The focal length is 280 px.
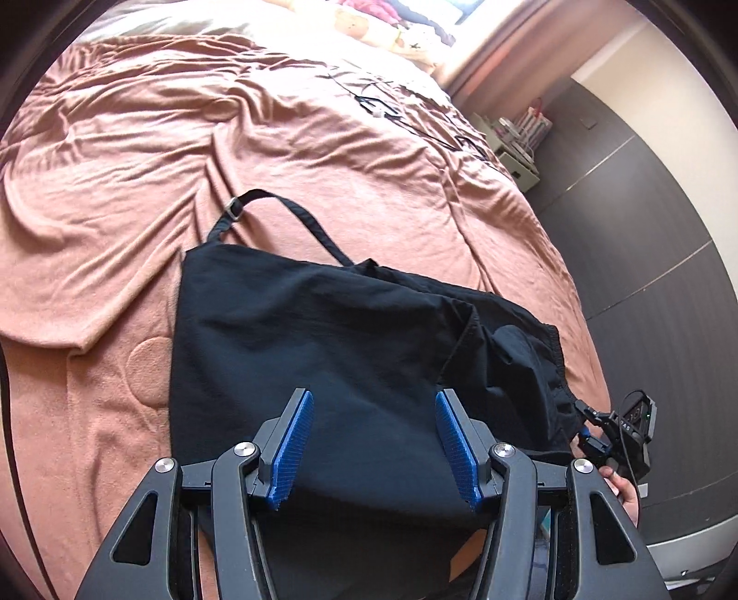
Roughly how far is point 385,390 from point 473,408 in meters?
0.099

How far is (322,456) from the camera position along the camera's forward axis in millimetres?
151

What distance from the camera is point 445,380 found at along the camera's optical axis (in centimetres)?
25.7

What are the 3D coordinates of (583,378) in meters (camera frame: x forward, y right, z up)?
(0.465, 0.450, -0.123)

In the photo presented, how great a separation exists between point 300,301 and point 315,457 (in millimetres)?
109

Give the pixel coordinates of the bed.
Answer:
[139, 185]

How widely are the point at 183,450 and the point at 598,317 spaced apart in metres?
1.647

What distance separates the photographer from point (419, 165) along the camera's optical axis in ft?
1.448

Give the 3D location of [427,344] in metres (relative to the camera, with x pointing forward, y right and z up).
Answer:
(0.250, 0.051, -0.022)

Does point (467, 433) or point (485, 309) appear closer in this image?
point (467, 433)

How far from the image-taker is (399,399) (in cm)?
21.9

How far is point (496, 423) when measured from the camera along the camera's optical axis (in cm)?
24.3

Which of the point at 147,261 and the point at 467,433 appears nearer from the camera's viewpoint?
the point at 467,433

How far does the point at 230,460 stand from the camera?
68 mm

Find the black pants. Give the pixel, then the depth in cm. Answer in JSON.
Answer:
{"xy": [351, 323], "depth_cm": 22.0}

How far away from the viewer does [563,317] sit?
51.4 centimetres

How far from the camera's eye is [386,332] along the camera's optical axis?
233 millimetres

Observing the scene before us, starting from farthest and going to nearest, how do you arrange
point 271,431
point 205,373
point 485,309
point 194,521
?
point 485,309 > point 205,373 > point 271,431 > point 194,521

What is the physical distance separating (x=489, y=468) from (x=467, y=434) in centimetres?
1.6
